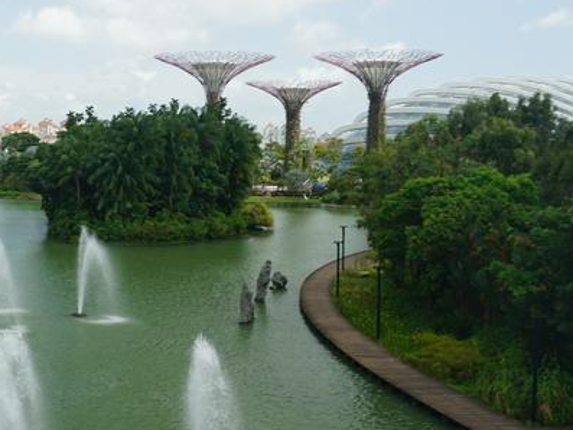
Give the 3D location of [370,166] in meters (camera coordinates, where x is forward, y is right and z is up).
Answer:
(43.10, 3.64, 2.20)

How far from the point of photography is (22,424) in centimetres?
1632

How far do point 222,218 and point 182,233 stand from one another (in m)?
3.67

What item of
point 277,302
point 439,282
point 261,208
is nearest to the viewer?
point 439,282

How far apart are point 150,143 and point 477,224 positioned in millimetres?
29192

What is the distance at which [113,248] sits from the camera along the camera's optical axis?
45.5 metres

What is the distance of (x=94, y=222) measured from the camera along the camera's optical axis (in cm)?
4966

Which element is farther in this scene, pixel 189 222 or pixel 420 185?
pixel 189 222

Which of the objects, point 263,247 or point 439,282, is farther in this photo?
point 263,247

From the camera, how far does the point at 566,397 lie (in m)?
19.3

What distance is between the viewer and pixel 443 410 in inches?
776

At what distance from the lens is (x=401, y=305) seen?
30.7m

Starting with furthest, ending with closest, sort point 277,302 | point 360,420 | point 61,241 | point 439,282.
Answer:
point 61,241
point 277,302
point 439,282
point 360,420

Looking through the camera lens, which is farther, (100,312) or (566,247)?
(100,312)

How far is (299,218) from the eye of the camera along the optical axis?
6631 centimetres

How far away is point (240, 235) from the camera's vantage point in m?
53.5

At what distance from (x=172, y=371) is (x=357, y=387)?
4304 mm

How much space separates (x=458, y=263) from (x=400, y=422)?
297 inches

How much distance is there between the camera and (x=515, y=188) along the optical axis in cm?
2919

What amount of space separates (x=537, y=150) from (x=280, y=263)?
12106 mm

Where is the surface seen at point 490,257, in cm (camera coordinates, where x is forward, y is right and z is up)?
(2519, 510, -108)

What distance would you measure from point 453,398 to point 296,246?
29346 millimetres

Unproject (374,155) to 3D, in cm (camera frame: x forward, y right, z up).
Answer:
(4616, 411, 291)
